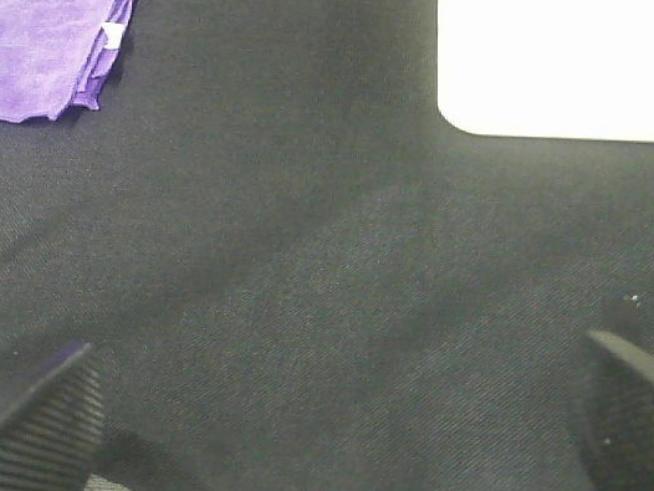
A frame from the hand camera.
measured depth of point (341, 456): 0.319 meters
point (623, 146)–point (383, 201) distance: 0.164 meters
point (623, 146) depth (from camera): 0.408 meters
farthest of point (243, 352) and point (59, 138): point (59, 138)
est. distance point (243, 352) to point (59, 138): 0.208 meters
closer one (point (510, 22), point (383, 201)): point (383, 201)
